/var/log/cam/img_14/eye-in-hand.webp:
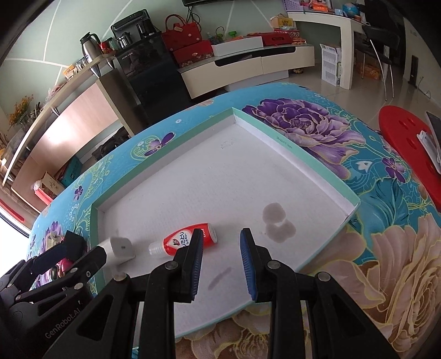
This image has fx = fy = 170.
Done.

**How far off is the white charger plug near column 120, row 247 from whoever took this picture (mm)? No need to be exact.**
168 mm.

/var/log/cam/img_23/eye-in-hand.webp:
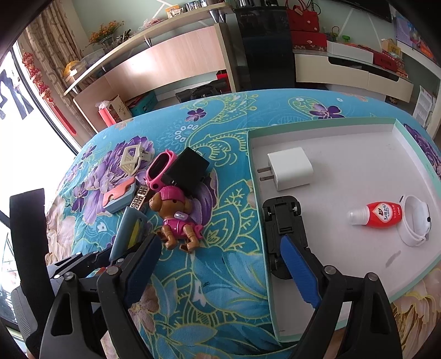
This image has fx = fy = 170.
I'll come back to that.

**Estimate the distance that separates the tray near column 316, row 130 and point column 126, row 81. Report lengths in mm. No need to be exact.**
1686 mm.

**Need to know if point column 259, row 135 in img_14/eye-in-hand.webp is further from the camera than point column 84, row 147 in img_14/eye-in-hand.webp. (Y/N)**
N.

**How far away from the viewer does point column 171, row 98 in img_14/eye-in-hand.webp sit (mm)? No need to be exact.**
1046 mm.

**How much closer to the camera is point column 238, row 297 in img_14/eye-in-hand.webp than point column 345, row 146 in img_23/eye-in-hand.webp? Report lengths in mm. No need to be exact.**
54 mm.

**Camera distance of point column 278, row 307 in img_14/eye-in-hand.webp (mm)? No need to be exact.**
49 mm.

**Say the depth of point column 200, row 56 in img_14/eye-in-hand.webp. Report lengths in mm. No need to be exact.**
1028 mm.

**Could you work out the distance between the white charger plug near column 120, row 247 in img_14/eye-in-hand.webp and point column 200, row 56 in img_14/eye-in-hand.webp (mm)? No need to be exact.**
1415 mm.

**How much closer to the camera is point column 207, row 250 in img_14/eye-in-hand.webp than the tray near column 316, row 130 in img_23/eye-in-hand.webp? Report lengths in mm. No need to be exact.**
34 mm.

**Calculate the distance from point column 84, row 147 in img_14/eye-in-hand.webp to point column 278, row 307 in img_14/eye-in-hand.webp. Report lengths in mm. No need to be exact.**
1941 mm.

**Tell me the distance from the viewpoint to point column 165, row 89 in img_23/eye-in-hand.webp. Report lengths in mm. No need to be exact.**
1445 mm.

